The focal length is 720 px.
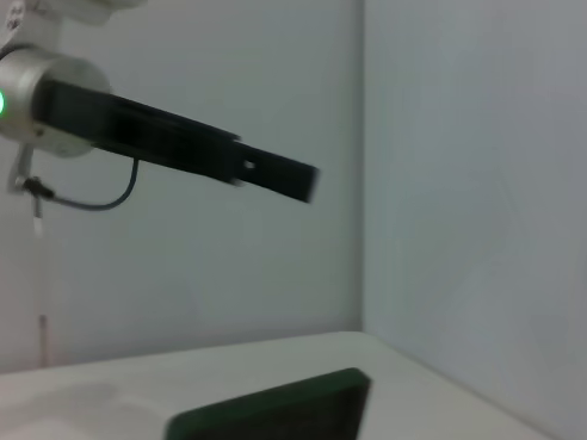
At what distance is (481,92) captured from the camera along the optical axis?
62.0 cm

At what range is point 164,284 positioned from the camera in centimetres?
79.3

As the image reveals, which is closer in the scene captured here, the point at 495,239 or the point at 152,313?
the point at 495,239

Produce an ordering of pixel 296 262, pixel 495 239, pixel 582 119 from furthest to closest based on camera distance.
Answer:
pixel 296 262
pixel 495 239
pixel 582 119

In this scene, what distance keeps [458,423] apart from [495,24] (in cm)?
32.9

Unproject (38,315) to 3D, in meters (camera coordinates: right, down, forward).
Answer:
(-0.264, 0.099, 0.745)

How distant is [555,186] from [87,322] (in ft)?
1.595

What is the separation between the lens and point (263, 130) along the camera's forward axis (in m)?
0.816

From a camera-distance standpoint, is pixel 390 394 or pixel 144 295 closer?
pixel 390 394

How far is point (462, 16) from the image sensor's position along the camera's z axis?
636mm

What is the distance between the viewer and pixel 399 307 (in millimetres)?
778

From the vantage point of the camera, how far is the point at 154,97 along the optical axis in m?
0.769

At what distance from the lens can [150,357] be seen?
772mm

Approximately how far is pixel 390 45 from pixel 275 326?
0.342 m

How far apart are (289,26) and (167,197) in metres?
0.234

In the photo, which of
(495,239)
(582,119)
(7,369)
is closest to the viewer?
(582,119)

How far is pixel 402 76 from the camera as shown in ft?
2.419

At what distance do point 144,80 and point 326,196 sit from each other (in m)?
0.246

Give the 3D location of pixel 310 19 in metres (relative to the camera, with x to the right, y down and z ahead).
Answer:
(0.019, -0.226, 0.818)

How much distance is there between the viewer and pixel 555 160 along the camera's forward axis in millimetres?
545

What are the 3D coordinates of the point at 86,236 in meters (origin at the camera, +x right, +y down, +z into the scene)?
(-0.218, 0.018, 0.758)

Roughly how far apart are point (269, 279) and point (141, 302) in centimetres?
14.9

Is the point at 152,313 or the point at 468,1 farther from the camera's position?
the point at 152,313
